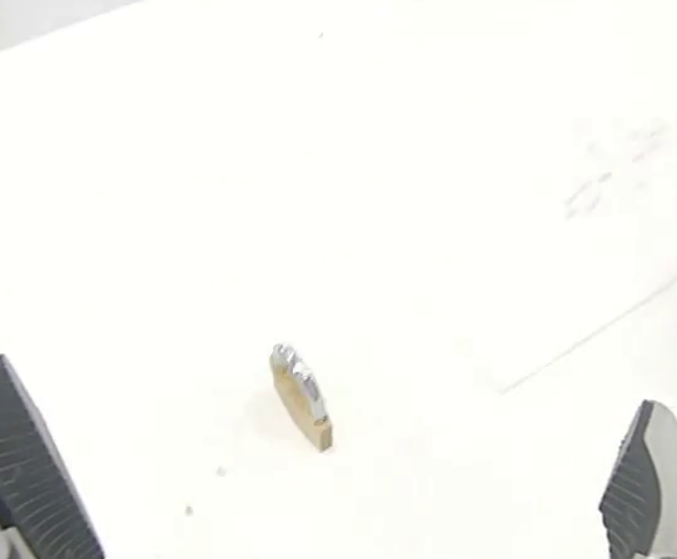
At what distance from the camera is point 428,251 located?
345 millimetres

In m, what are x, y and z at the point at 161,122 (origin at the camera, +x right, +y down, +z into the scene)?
(-0.111, -0.098, 0.396)

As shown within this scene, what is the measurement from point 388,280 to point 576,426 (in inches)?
4.97

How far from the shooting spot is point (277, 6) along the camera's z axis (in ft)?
1.498

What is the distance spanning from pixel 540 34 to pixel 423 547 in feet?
1.179

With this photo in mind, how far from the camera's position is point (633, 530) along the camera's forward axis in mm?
95

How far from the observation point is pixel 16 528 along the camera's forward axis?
0.284ft

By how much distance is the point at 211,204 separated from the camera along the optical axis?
362mm

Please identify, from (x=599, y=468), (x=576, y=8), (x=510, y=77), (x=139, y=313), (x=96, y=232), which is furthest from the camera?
(x=576, y=8)

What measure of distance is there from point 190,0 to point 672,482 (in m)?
0.463

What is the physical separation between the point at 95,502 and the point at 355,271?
0.180 metres

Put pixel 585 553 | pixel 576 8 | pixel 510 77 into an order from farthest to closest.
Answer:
1. pixel 576 8
2. pixel 510 77
3. pixel 585 553

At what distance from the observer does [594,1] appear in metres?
0.461

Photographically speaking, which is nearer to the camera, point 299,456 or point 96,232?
point 299,456

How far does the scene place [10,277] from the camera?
335mm

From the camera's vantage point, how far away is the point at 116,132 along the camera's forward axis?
39.2 centimetres

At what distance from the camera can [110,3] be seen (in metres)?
1.619

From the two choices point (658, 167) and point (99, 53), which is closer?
point (658, 167)

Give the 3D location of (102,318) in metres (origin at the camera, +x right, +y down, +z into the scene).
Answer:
(-0.127, 0.021, 0.323)

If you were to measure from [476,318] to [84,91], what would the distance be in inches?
11.54

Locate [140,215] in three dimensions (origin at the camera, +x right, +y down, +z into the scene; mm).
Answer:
(-115, -37, 358)

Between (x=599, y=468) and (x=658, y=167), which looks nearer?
(x=599, y=468)

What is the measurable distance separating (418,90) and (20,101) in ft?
0.848
